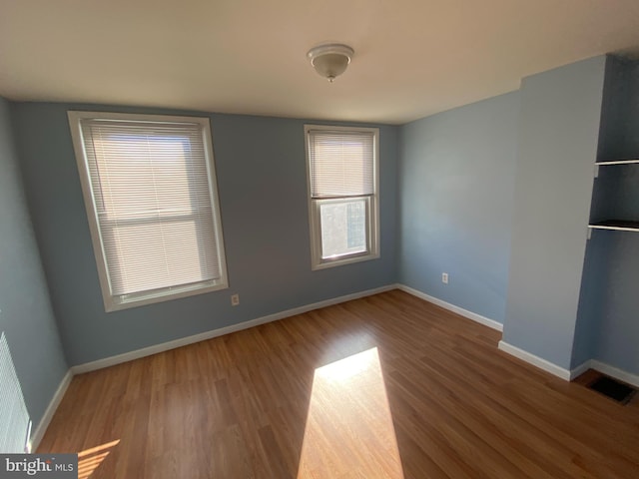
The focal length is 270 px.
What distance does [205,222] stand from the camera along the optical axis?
2758 mm

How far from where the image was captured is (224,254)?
2.85 meters

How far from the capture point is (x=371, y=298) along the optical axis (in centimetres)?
373

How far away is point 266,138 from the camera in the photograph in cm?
291

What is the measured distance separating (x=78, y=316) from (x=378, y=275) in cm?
330

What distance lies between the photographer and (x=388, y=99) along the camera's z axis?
8.11ft

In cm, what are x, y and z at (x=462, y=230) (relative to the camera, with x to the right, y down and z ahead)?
(158, -10, 303)

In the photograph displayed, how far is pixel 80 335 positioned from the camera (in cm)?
238

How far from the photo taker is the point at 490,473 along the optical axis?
1413mm

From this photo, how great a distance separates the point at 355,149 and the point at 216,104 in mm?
1756

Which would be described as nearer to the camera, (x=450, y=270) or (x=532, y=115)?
(x=532, y=115)

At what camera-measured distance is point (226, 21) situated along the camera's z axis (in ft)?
4.00

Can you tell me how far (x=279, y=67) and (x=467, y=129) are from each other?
6.87 ft

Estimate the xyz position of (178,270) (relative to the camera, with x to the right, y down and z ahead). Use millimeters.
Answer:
(-1387, 309, 2695)

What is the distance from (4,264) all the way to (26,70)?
1.16 metres

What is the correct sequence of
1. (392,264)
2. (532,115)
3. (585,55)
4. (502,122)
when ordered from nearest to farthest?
(585,55) → (532,115) → (502,122) → (392,264)

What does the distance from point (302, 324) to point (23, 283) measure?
2.29 metres

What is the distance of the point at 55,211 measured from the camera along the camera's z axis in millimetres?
2199

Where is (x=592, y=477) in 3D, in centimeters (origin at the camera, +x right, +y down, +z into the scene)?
(137, 119, 138)

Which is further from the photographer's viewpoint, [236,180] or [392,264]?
[392,264]

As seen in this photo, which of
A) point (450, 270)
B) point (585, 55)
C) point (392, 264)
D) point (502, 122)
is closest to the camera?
point (585, 55)

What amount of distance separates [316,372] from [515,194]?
2.18m

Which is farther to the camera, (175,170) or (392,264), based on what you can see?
(392,264)
